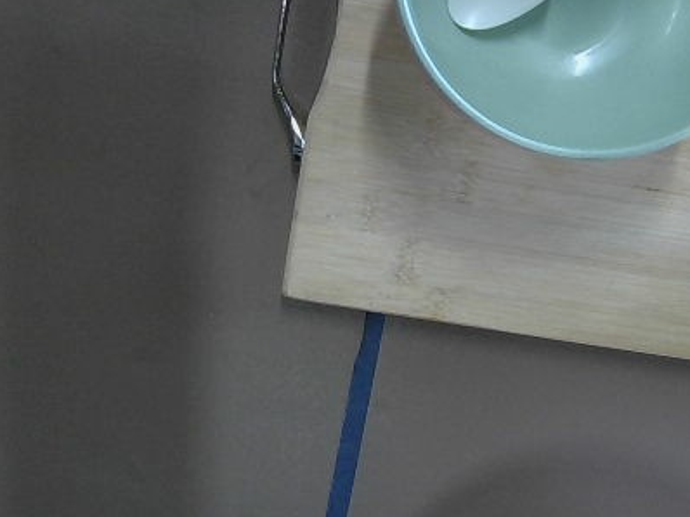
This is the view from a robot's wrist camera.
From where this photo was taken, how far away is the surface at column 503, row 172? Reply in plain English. It's about 343 millimetres away.
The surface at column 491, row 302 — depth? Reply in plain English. Somewhere near 353 millimetres.
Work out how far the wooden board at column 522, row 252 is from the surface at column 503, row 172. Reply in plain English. It comes to 36 millimetres.
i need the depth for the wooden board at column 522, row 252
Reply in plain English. 349 millimetres or so.
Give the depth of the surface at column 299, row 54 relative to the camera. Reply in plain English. Roughly 340 millimetres from the viewpoint.
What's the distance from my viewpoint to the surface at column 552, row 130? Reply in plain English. It's 282 millimetres away.
